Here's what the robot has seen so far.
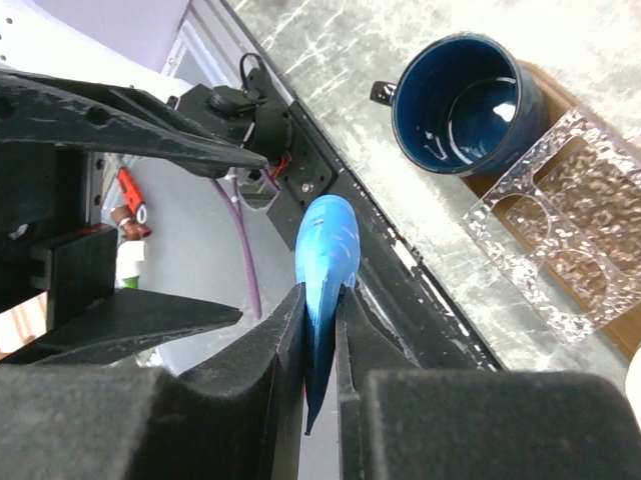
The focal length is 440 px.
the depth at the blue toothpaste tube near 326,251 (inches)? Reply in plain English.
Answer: Roughly 5.6 inches.
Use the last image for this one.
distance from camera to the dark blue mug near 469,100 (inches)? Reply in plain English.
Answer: That's 13.6 inches.
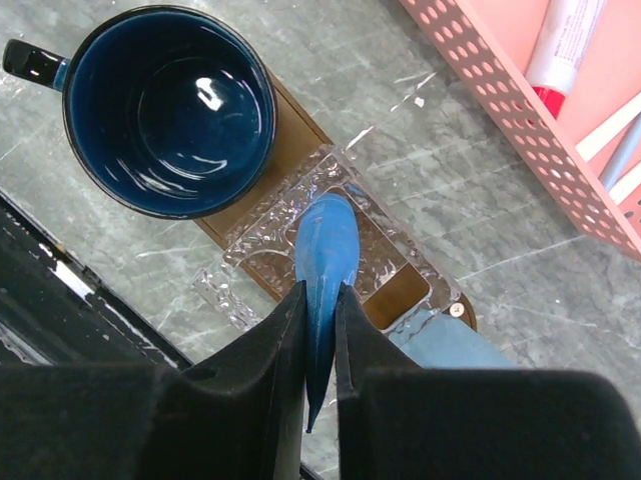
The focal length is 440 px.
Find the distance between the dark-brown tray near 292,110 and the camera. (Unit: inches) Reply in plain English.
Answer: The dark-brown tray near 292,110 sits about 10.8 inches away.
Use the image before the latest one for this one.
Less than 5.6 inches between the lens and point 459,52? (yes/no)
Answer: no
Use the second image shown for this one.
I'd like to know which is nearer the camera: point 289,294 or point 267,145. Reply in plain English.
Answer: Point 289,294 is nearer.
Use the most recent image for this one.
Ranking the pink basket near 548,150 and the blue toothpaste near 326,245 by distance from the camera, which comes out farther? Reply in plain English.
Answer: The pink basket, it's more distant.
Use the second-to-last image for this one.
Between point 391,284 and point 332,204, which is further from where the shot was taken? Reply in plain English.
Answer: Point 391,284 lies farther out.
